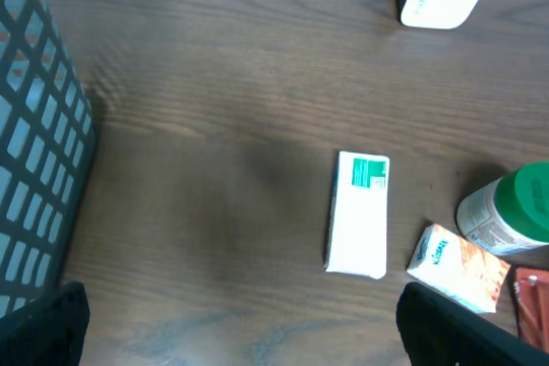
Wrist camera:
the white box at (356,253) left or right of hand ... Right.
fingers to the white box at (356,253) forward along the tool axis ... 17.2 centimetres.
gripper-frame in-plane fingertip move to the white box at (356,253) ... 10.5 centimetres right, 11.8 centimetres down.
